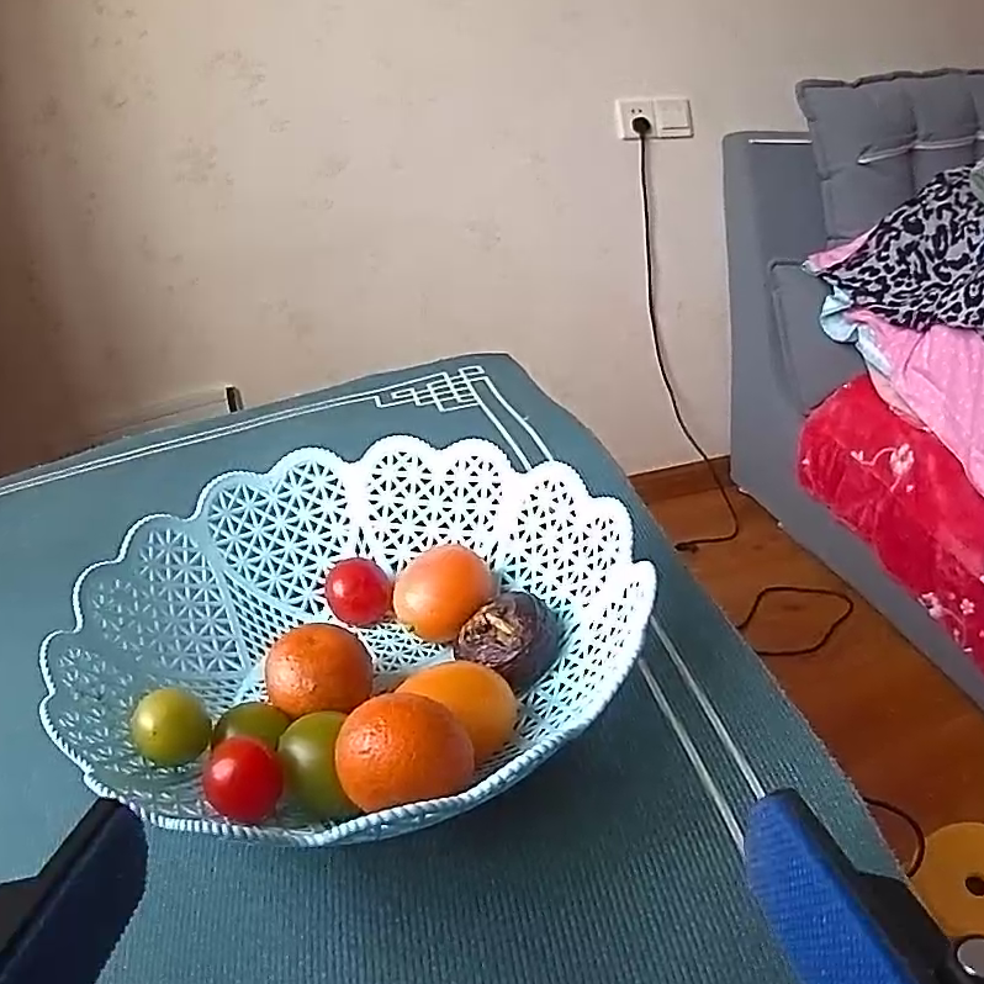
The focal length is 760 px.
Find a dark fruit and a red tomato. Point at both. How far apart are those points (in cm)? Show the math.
Dark fruit: at (511, 636), depth ≈ 26.7 cm
Red tomato: at (243, 776), depth ≈ 21.9 cm
Offset in the image plane ≈ 9.3 cm
Depth offset = 26.7 - 21.9 = 4.8 cm
Distance = √(offset in the image plane² + depth offset²) = √(9.3² + 4.8²) = 10.5 cm
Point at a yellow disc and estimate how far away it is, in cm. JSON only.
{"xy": [977, 882], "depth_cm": 72.5}
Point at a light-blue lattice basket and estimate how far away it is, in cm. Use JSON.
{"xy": [195, 598], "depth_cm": 31.8}
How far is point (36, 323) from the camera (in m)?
1.31
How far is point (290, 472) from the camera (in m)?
0.34
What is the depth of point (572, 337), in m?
1.58
